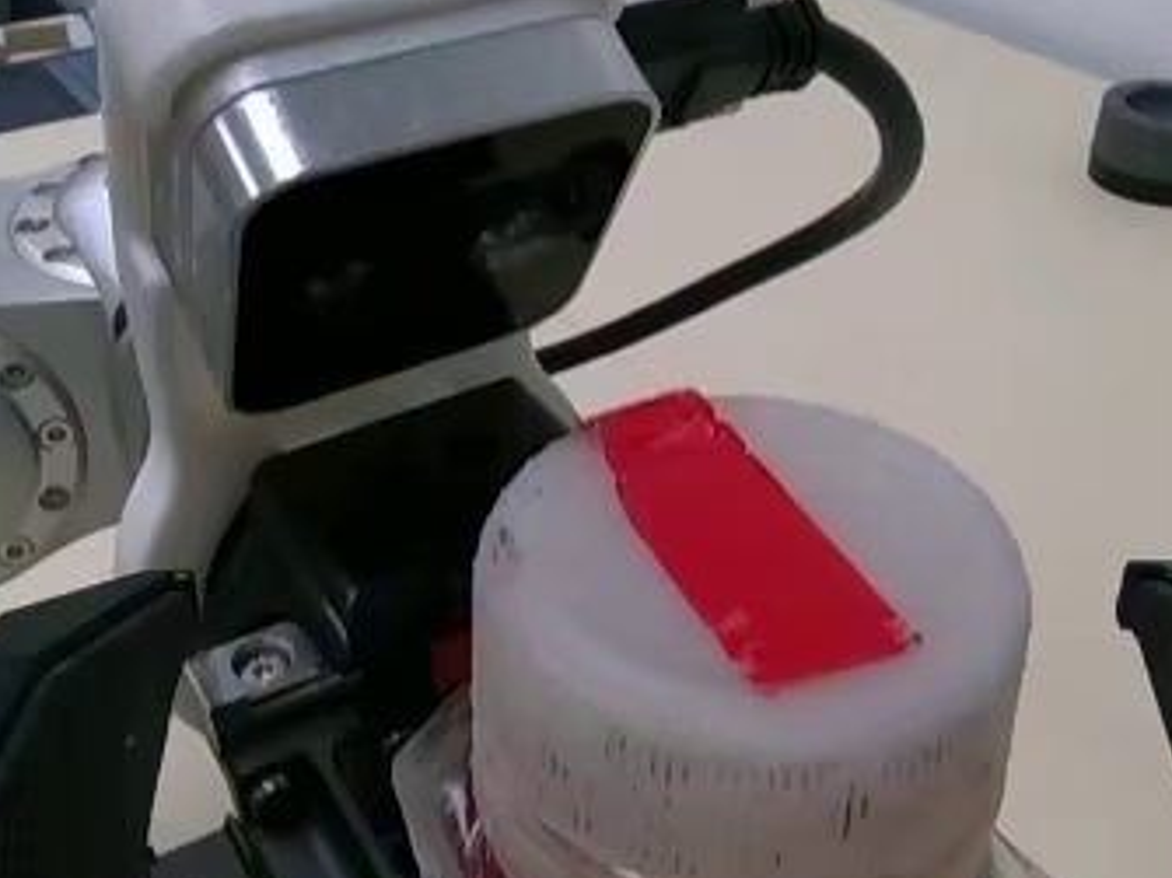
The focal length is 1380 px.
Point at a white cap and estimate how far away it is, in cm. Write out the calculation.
Position in the image: (746, 841)
Edges: (474, 682), (1012, 710)
Span in the image = √((1012 - 474)² + (710 - 682)²) = 539 px
Actual span ≈ 3.9 cm
Depth = focal length × actual span / span in the image = 1380 × 3.9 / 539 = 10.0 cm
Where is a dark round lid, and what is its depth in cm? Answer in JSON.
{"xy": [1166, 134], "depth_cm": 58.7}
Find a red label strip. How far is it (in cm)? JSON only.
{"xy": [795, 613], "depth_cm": 9.8}
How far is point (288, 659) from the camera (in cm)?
15.2
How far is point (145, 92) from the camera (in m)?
0.122
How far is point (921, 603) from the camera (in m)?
0.099
